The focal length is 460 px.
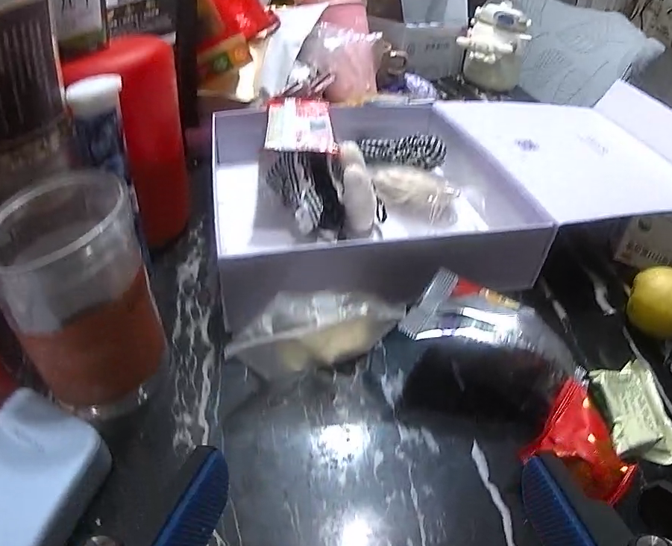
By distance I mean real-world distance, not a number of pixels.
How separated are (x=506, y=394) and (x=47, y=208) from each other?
270 millimetres

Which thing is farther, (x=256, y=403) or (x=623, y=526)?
(x=256, y=403)

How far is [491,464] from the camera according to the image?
0.217 metres

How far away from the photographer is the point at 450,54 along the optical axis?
2.336ft

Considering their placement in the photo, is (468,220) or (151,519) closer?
(151,519)

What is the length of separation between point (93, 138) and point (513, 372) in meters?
0.265

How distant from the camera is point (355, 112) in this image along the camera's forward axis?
43.5cm

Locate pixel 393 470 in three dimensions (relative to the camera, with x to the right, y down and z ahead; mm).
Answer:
(28, 99, 215)

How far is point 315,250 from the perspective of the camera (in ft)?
0.838

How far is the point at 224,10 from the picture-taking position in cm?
37.6

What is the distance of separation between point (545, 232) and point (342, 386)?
172mm

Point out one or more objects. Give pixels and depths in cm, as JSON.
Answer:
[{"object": "box", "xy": [388, 257], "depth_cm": 27.2}, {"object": "plastic cup", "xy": [71, 294], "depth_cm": 17.4}, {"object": "red packet", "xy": [579, 444], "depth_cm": 18.5}]

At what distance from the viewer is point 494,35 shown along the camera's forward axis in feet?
2.107

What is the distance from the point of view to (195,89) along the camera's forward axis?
412 millimetres

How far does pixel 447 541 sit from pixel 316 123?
31.5cm

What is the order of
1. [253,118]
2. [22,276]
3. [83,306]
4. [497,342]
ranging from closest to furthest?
[22,276]
[83,306]
[497,342]
[253,118]

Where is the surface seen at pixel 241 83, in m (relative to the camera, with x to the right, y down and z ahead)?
(-0.098, -0.196, 0.436)

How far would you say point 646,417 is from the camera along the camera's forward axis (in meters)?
0.225
